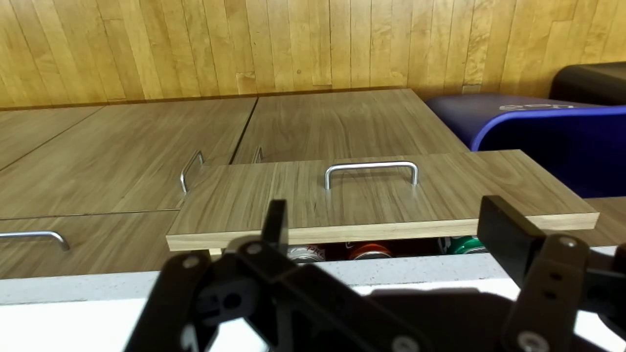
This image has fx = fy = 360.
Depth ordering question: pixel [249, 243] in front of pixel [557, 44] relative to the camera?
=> Yes.
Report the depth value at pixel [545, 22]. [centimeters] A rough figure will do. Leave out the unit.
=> 101
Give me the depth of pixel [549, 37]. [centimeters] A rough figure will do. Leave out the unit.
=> 103
